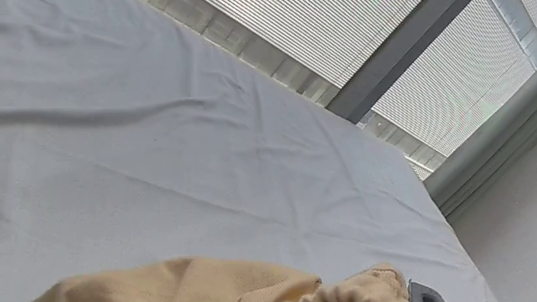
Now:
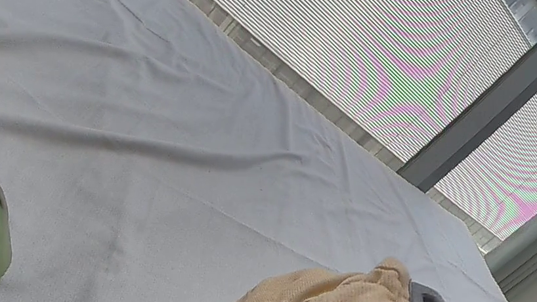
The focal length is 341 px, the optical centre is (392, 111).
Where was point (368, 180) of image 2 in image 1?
[287, 117]
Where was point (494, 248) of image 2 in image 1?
[436, 168]
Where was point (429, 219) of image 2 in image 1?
[358, 149]
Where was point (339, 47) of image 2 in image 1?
out of view
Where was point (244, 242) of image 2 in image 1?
[136, 194]
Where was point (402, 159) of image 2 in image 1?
[336, 84]
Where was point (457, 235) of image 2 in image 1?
[391, 162]
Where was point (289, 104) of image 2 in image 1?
[195, 49]
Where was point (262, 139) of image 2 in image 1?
[159, 88]
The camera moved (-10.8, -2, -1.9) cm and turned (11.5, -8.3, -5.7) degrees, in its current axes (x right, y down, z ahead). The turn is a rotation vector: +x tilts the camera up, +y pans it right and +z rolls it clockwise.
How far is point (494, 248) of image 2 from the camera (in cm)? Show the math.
In image 1: (436, 168)
Lens distortion: too large to triangulate
Depth ≈ 179.8 cm
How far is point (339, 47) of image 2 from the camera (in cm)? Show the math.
In image 1: out of view, so can't triangulate
Depth ≈ 124.4 cm
